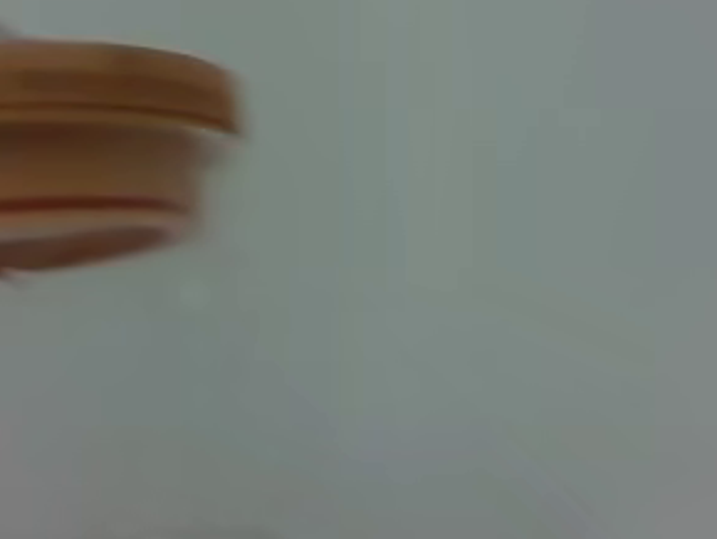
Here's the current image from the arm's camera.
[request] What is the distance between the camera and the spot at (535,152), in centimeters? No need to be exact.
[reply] Around 39 centimeters.
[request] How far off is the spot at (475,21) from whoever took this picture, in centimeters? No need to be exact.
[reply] Around 39 centimeters.
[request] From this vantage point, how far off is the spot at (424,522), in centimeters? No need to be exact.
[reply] Around 39 centimeters.
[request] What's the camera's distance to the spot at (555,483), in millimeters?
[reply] Around 386 millimeters.
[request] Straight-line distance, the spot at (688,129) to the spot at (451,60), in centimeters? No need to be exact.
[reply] Around 6 centimeters.
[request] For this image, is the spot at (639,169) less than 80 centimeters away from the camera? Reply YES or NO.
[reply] YES.
